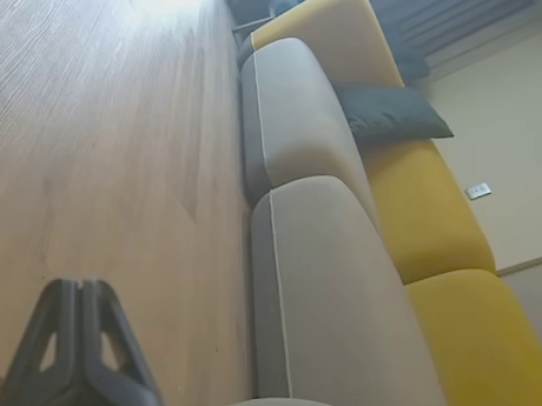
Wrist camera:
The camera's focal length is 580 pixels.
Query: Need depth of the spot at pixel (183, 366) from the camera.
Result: The depth of the spot at pixel (183, 366) is 116.7 cm.
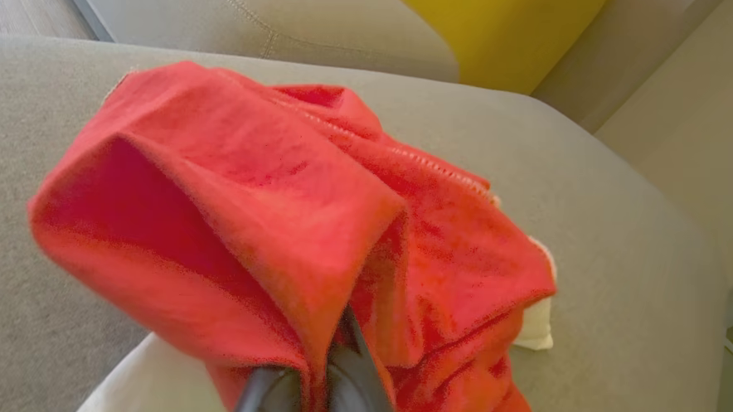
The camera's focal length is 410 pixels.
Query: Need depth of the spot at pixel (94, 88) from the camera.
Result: The depth of the spot at pixel (94, 88) is 23.2 cm.
